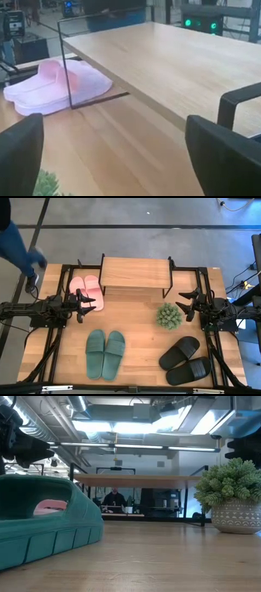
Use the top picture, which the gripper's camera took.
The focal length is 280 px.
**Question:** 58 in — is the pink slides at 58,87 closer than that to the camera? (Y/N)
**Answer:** Y.

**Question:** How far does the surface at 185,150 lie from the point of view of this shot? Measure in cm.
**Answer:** That's 43.9 cm.

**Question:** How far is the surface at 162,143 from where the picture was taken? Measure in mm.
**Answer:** Maybe 457 mm.

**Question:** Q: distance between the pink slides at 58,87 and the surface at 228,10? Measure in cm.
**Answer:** Approximately 358.4 cm.

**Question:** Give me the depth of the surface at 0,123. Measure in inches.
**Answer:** Its depth is about 21.1 in.

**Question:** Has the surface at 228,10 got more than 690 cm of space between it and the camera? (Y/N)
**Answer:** N.

